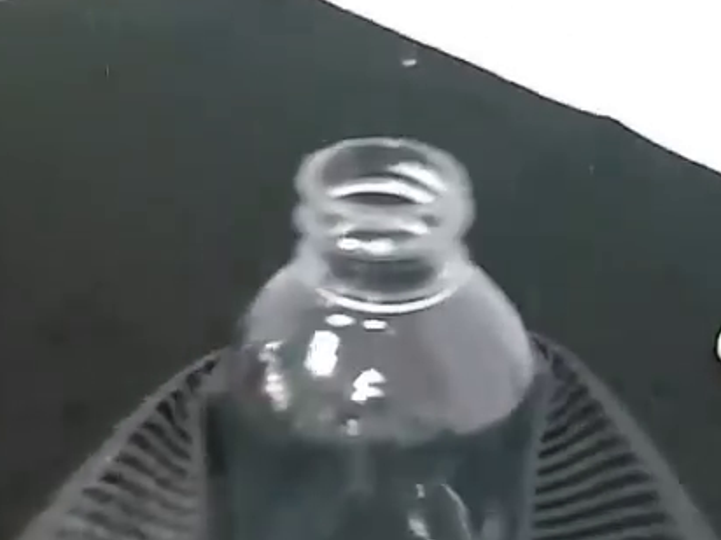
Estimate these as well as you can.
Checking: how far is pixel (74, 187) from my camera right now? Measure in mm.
Roughly 267 mm from the viewpoint.
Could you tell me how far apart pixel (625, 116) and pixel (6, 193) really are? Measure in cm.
approx 28.7 cm
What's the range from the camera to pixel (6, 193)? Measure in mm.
The camera is 261 mm from pixel (6, 193).
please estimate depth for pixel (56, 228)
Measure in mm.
252 mm, roughly.
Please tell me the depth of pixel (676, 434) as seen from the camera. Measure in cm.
22.0 cm.
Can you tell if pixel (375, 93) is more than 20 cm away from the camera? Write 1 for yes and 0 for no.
1
